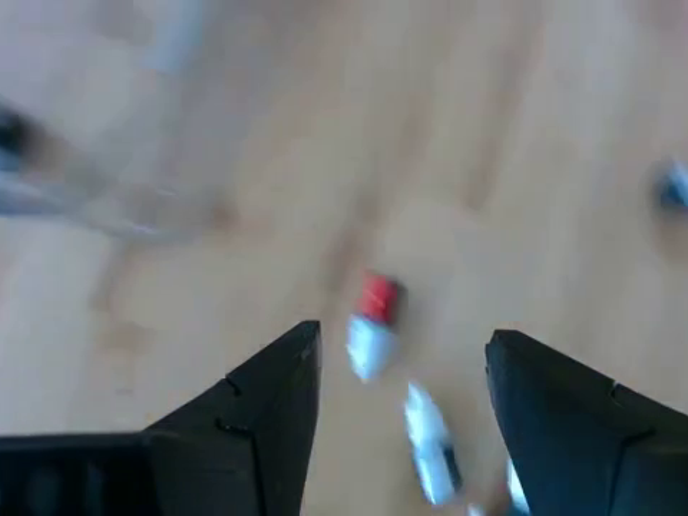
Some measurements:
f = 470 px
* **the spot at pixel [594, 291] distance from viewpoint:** 23.0 centimetres
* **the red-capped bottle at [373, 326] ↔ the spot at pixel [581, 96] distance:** 16.9 centimetres
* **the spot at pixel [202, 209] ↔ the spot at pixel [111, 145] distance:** 6.3 centimetres
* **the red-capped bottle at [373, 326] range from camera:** 21.6 centimetres
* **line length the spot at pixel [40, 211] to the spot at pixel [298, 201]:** 13.6 centimetres
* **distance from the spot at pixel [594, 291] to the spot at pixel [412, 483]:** 13.2 centimetres
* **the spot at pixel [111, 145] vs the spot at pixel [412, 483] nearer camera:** The spot at pixel [412, 483]
